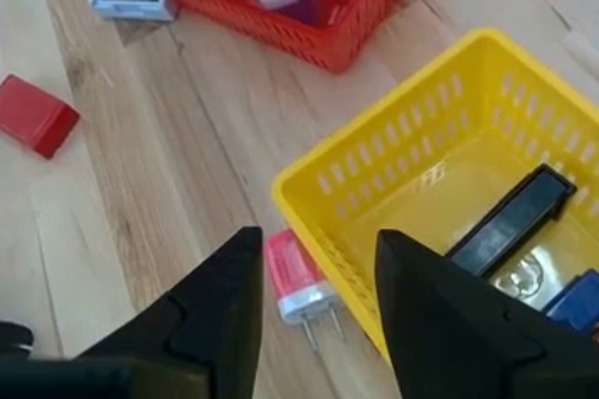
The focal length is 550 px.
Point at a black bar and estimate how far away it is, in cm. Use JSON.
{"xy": [532, 204], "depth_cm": 21.0}
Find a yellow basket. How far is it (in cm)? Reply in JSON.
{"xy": [416, 169], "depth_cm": 25.8}
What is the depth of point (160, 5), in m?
0.345
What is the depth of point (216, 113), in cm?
31.7
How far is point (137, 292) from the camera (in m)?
0.285
